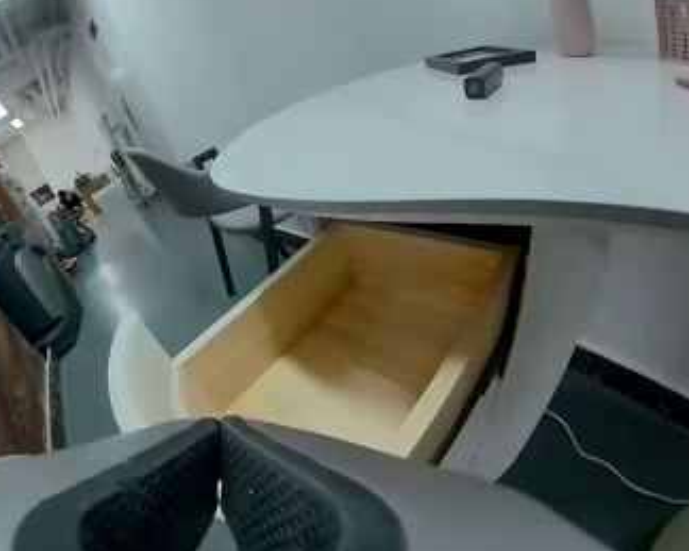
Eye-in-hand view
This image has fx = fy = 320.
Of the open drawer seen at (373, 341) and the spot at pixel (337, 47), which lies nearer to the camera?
the open drawer seen at (373, 341)
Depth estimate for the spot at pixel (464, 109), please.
11.6in
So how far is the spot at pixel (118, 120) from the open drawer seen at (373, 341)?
146.4in
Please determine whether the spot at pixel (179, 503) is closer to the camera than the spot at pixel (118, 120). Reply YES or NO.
YES
